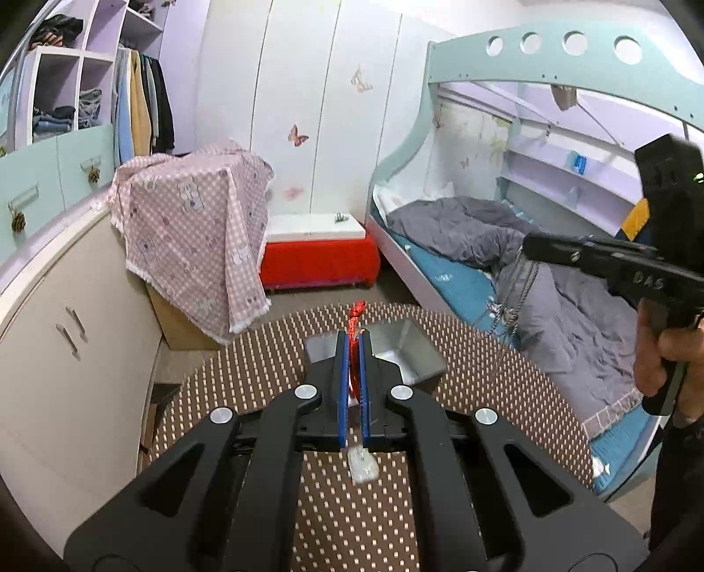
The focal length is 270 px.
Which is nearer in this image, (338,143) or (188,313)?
(188,313)

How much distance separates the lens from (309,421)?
0.07 metres

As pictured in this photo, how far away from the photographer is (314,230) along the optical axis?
1.46 m

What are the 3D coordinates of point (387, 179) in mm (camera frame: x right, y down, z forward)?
(219, -595, 1667)

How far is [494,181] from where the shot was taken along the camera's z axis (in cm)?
192.0

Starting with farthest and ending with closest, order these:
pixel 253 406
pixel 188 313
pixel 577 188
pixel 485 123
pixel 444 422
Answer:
pixel 485 123 → pixel 577 188 → pixel 188 313 → pixel 253 406 → pixel 444 422

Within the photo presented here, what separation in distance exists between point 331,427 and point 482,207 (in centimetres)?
171.2

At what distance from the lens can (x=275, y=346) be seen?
14.04 inches

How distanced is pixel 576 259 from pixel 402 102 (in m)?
1.69

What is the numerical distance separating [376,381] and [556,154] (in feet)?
6.81

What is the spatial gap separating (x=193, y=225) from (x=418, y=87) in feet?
4.99

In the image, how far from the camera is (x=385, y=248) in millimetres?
1537

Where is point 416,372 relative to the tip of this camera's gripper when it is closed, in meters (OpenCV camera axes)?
(0.083, 0.095, 0.199)

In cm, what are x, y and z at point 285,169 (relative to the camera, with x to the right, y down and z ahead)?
(-39.7, -60.9, 148.9)

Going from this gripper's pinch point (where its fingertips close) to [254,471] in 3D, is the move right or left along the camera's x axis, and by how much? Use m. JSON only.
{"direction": "left", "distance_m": 0.022}

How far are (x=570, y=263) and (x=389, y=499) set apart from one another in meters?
0.26

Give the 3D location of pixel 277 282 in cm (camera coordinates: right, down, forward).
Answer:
(-42.1, 5.6, 147.3)

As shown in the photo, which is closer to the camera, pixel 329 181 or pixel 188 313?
pixel 188 313

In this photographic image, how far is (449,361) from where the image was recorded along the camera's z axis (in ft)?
1.20

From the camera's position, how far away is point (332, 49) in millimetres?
1155

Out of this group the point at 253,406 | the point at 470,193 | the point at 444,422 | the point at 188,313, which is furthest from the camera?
the point at 470,193

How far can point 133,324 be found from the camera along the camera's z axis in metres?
0.77

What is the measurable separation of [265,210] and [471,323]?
3.685 ft

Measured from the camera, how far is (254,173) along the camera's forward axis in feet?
3.80

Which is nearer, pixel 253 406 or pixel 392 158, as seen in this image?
pixel 253 406

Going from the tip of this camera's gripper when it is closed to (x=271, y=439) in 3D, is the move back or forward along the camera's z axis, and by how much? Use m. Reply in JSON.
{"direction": "back", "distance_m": 0.074}

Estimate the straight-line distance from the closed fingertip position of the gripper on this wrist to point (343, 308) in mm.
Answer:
313
